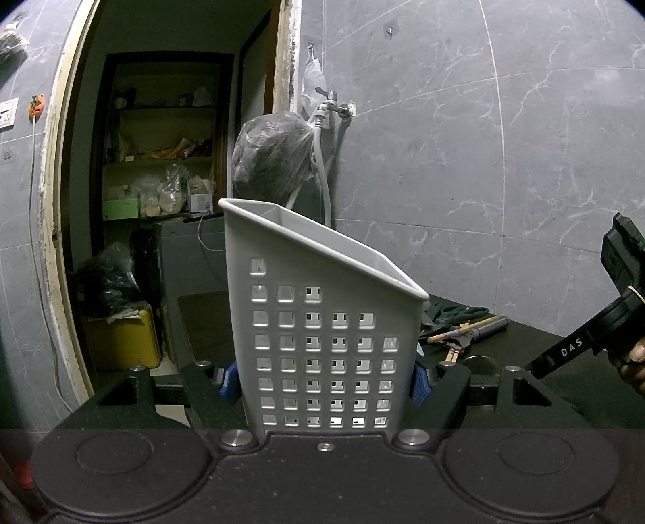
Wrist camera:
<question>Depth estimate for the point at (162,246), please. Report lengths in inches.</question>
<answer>Approx. 40.5 inches</answer>
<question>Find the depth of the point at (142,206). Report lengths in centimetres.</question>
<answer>Approx. 164.2 centimetres</answer>
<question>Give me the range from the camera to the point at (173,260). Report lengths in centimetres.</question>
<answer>Approx. 105.7 centimetres</answer>
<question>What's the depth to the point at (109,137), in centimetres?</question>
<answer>Approx. 140.7 centimetres</answer>
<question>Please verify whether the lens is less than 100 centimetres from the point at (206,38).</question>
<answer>No</answer>
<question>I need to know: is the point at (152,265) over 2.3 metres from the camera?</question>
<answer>No</answer>
